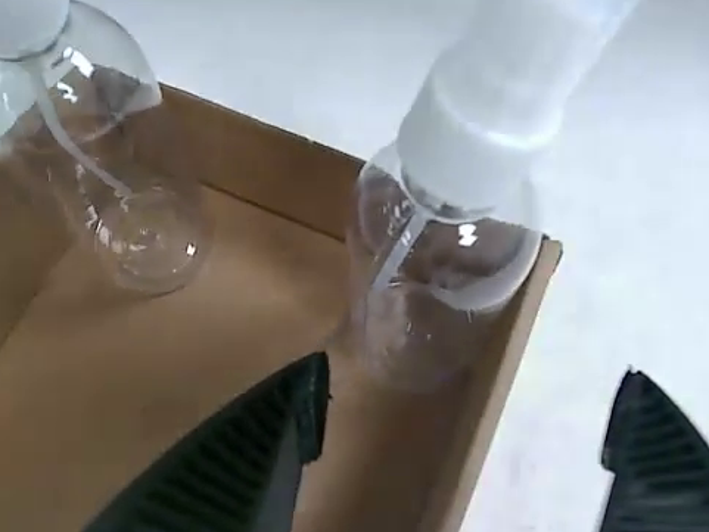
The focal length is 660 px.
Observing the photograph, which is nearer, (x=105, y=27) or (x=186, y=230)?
(x=105, y=27)

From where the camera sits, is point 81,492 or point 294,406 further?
point 81,492

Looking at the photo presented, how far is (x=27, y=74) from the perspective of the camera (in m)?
0.139

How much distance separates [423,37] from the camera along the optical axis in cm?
26.8

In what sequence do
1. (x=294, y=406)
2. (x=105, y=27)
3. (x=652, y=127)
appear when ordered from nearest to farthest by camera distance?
(x=294, y=406), (x=105, y=27), (x=652, y=127)

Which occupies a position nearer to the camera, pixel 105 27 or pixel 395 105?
pixel 105 27

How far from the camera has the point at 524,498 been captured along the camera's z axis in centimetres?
19.7

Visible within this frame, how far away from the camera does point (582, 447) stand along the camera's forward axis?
20.3 cm

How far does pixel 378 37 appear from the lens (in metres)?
0.268

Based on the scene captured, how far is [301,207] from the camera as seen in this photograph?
22.4cm

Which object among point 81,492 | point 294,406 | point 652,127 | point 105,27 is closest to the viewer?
point 294,406

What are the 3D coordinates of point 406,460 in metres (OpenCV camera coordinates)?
(0.016, 0.060, 0.201)

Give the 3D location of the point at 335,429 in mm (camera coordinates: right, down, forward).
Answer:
(-6, 51, 205)

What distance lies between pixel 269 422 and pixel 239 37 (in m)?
0.196

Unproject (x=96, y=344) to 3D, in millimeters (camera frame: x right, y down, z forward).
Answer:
(-82, 25, 215)

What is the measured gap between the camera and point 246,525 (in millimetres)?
90

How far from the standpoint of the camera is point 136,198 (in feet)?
0.602

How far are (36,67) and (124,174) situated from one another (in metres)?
0.039

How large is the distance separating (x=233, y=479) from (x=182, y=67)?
0.202 metres

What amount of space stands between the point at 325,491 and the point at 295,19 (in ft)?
0.595

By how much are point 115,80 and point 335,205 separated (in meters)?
0.080

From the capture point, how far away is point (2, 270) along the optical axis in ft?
0.667

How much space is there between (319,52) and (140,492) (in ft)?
0.682
